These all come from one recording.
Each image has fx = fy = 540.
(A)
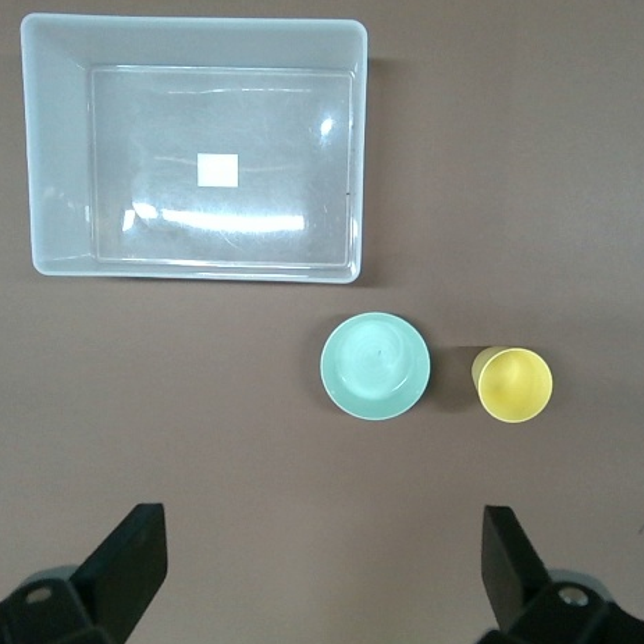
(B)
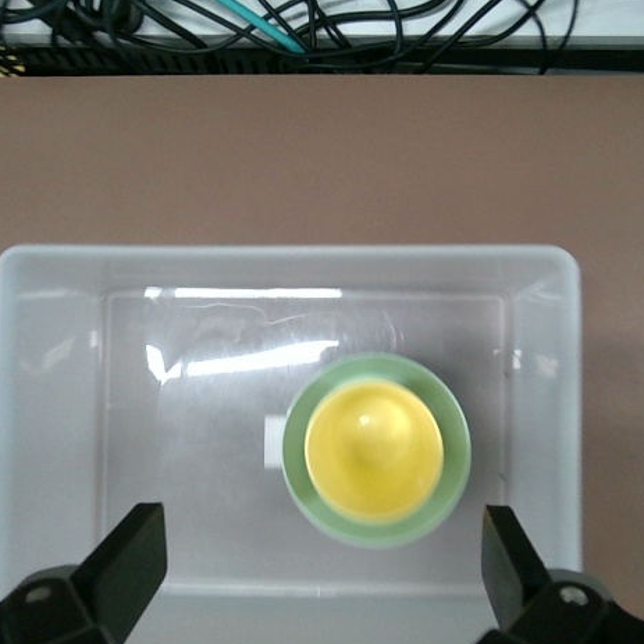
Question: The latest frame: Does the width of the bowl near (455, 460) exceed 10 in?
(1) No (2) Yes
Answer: (1)

